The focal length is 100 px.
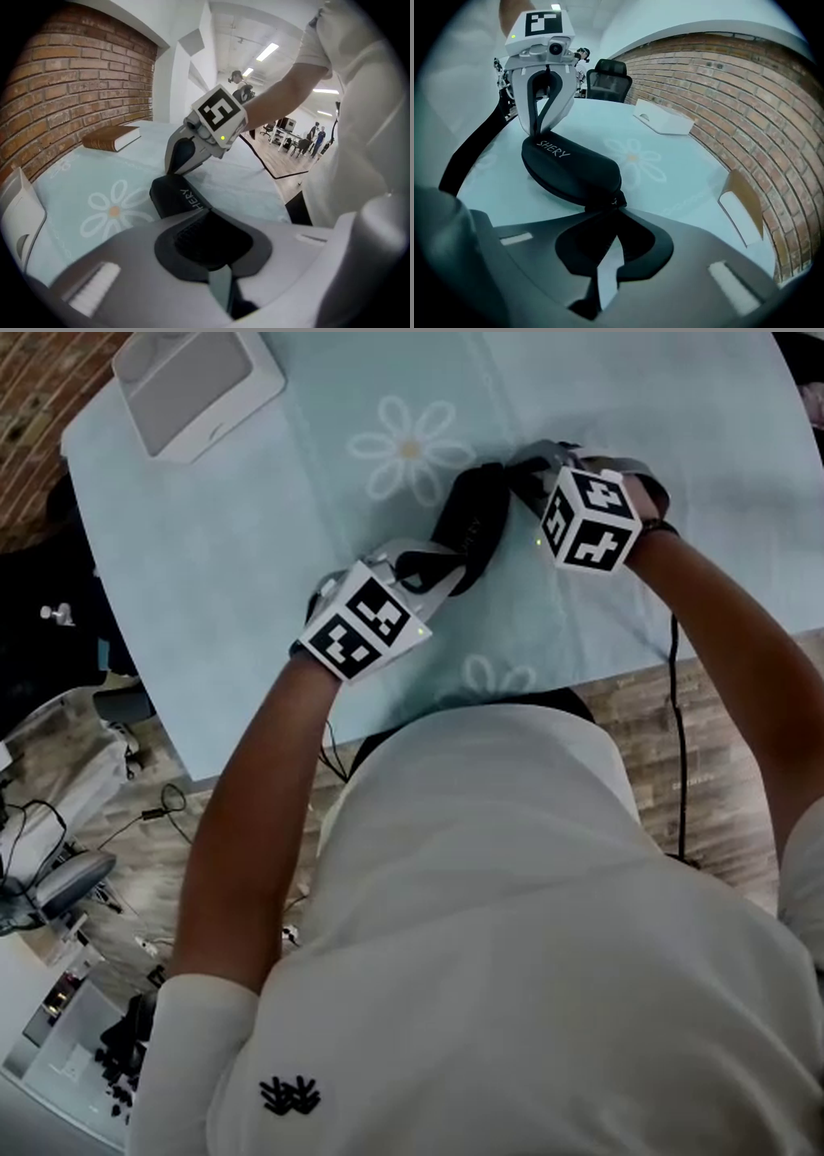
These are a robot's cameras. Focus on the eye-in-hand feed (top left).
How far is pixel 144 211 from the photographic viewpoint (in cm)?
14.3

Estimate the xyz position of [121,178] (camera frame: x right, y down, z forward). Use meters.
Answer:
(-0.205, 0.036, 0.188)

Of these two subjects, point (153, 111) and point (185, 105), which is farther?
point (185, 105)

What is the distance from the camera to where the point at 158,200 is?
0.440 ft

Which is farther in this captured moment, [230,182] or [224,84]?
[224,84]

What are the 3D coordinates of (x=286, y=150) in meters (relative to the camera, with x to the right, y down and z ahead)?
(3.578, -0.593, 3.583)

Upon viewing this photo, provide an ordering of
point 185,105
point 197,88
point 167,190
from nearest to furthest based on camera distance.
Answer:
point 167,190
point 185,105
point 197,88

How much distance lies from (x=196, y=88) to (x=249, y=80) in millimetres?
3929

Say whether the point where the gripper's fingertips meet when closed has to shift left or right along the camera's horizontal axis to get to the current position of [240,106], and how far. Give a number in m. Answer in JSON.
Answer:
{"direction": "right", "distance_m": 0.041}

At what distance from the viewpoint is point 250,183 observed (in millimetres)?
256

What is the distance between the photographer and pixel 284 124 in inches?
121.93

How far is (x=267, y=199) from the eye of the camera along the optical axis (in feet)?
0.69

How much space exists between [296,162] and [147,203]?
412.4 centimetres

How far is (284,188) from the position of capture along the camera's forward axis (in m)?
1.44

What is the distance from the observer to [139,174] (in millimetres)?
213

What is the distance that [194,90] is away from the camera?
86.45 inches

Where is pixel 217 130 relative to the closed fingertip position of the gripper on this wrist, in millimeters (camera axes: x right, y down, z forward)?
(9, -105, 36)

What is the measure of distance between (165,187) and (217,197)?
113mm

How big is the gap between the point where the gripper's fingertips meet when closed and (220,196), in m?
0.10

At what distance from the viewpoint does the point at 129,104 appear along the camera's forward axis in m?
0.54

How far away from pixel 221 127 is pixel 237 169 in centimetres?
19.3

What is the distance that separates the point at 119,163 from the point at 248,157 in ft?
1.53

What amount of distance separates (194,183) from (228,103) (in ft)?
0.58

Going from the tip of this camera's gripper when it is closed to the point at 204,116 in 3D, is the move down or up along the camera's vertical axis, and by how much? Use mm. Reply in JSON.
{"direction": "up", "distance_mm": 130}

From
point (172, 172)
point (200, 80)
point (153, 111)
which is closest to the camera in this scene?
point (172, 172)

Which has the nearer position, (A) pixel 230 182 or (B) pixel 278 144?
(A) pixel 230 182

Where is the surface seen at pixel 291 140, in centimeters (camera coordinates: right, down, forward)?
(387.7, -107.2, 350.2)
